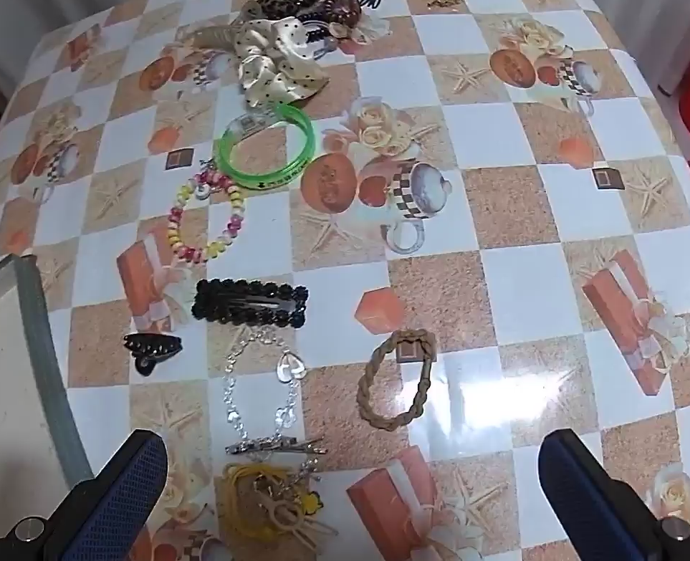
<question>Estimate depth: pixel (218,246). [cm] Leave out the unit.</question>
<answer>30.9</answer>
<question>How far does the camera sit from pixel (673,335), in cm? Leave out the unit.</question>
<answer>25.0</answer>
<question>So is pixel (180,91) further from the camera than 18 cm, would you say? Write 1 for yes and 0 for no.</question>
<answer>1</answer>
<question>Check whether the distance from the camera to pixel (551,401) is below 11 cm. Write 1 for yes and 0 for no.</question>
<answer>0</answer>
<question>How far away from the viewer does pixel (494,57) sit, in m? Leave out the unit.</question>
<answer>0.354</answer>
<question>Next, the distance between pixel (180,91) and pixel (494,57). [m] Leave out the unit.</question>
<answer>0.297</answer>
